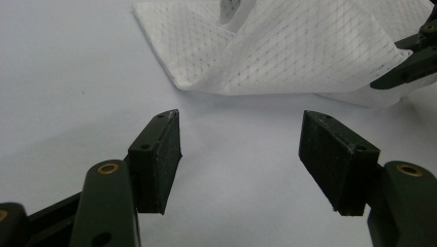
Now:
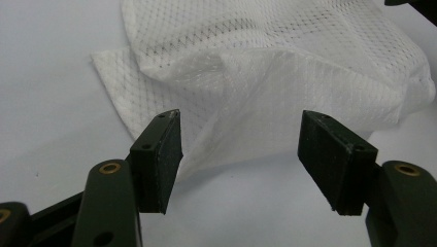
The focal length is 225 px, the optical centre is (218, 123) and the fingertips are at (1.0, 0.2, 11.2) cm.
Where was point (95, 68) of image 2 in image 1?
[136, 16]
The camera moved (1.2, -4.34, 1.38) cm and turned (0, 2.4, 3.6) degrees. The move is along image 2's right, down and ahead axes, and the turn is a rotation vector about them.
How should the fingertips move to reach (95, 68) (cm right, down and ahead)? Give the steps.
In image 1: (136, 16)
Lens distortion: small
Without the rotation = (136, 16) rotated by (0, -2.4, -3.6) degrees = (118, 20)
Parallax in y = 20 - 68 = -48 px
Pixels from centre = 20 - 123 = -103 px
Depth = (focal length · move down - pixels from centre · move ahead) / parallax = (225 · (-4.34) - (-103) · 1.38) / (-48) = (-976.5 - (-142.14)) / (-48) = -834.36 / (-48) = 17.4 cm
Right of the camera = (x - centre x) · depth / focal length = (95 - 218) · 17.4 / 225 = -9.5 cm
Down from the camera = (y - centre y) · depth / focal length = (68 - 123) · 17.4 / 225 = -4.3 cm
From the fingertips = (right, down, depth) - fingertips = (-9.5, -4.3, 17.4) - (1.0, 0.2, 11.2) = (-10.5, -4.5, 6.2) cm
Between the fingers? no
